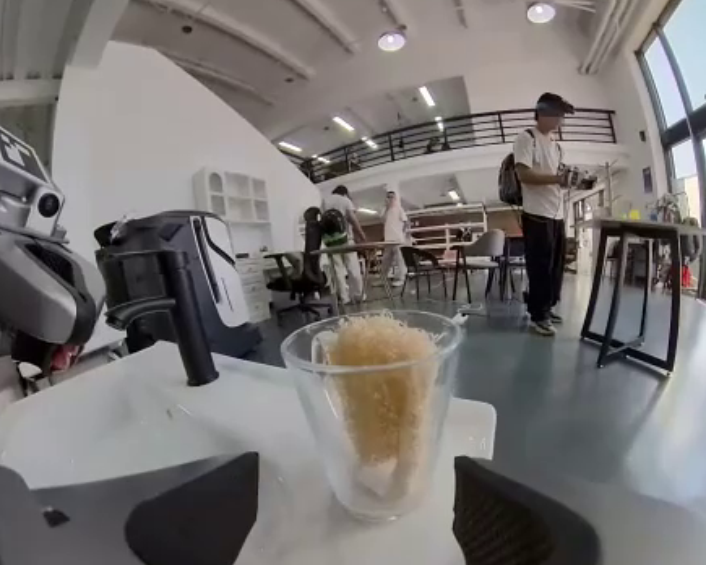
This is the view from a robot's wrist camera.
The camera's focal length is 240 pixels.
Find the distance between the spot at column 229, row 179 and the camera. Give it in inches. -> Approximately 111.8 in.
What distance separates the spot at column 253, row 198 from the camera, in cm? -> I'd say 316.0 cm.
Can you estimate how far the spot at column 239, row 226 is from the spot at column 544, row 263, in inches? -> Best guess: 124.6 in.
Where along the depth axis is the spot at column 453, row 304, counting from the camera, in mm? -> The depth is 2526 mm.
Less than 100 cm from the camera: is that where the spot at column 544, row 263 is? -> No
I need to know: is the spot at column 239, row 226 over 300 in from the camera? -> No
